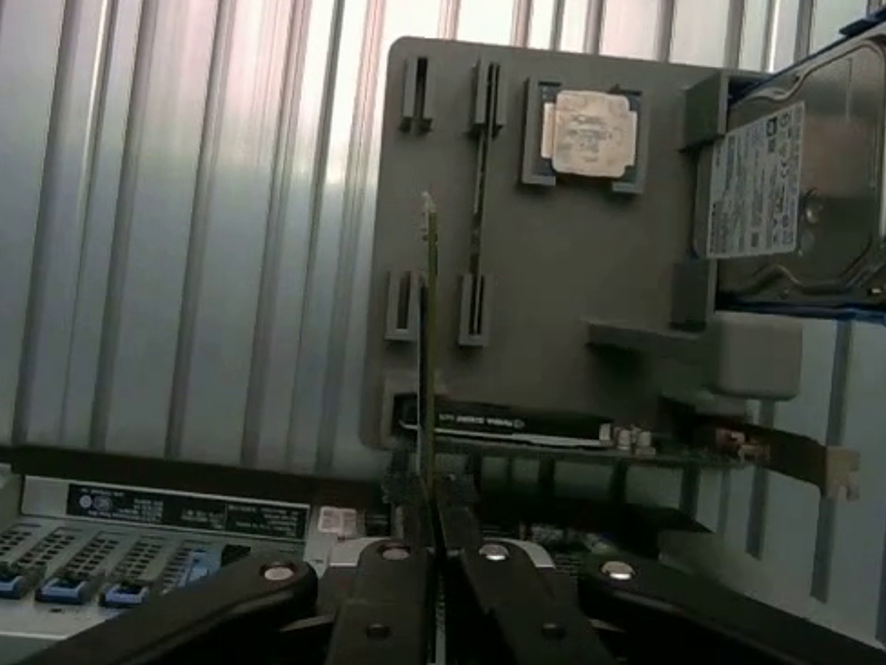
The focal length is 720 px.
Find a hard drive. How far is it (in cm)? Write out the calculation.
Position in the image: (821, 202)
Edge pixels: (826, 48), (826, 307)
Size in the image = 307 - 48 = 259 px
True size: about 10.2 cm
Distance from the camera = focal length * true size / size in the image = 720 * 10.2 / 259 = 28.4 cm
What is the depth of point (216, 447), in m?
0.371
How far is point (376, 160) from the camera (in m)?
0.382
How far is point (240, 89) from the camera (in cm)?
38.0
